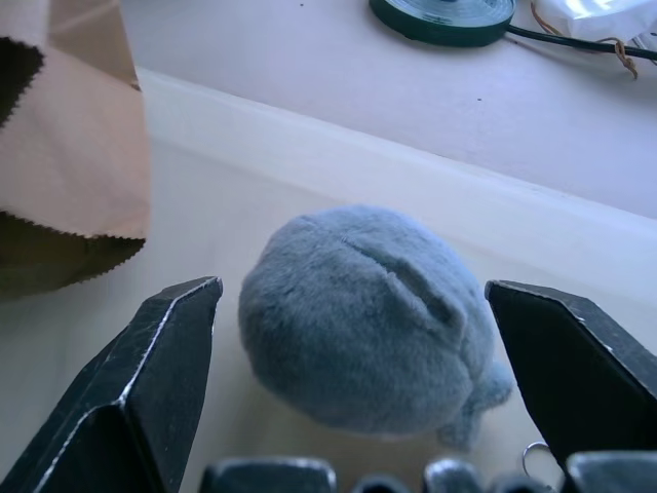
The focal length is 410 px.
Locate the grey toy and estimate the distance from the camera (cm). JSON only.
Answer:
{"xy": [365, 313], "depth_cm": 8.8}

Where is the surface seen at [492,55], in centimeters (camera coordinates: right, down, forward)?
(11.6, -13.3, 27.1)

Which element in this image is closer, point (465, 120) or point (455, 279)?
point (455, 279)

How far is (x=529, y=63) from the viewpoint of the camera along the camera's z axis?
27.2cm

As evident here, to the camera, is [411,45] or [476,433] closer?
[476,433]

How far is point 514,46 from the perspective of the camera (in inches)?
11.00

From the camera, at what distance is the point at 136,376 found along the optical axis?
0.197 ft

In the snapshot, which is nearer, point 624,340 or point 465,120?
point 624,340

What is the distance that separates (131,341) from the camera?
66mm

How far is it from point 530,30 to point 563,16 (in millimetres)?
25

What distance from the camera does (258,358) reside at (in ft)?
0.308

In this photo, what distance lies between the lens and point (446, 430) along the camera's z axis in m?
0.111

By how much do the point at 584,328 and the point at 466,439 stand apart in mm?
59

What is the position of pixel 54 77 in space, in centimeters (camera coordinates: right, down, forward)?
(-7.8, -5.0, 11.5)

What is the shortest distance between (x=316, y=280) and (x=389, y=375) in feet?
0.085

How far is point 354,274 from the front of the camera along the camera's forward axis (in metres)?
0.090

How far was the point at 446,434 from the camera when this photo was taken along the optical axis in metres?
0.112

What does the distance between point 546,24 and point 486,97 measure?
0.300 feet
